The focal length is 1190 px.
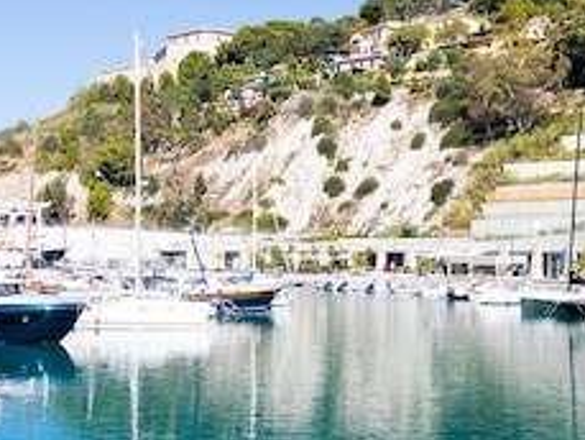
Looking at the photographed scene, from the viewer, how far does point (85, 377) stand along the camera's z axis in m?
34.1

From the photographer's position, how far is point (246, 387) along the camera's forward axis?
104 feet

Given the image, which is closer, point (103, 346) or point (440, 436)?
point (440, 436)

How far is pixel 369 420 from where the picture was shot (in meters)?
26.5

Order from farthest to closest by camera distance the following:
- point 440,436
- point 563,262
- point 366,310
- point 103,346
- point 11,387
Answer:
point 563,262, point 366,310, point 103,346, point 11,387, point 440,436

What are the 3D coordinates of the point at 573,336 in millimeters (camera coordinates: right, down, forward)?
(10992, 4549, 46154)

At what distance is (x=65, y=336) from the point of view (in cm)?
4147

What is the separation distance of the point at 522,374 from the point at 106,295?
2042cm

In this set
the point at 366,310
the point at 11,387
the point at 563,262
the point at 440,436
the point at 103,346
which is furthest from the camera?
the point at 563,262

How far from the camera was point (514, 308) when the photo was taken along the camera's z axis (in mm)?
60525

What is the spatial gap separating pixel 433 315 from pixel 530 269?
17160mm

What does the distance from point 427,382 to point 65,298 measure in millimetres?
17234

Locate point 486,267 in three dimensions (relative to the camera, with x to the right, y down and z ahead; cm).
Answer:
(1256, 306, 7641)

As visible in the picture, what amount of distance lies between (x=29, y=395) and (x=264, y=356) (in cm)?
949

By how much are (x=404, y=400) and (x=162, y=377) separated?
793 centimetres

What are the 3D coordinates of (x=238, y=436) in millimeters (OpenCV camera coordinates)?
(-1106, 4479, 24771)

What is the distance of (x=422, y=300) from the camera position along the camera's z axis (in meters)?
67.8

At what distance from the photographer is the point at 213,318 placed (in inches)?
2084

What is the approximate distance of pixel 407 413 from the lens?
2748 centimetres

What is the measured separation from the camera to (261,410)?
27962 mm

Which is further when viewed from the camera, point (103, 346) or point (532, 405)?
point (103, 346)

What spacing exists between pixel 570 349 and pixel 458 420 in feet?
53.2
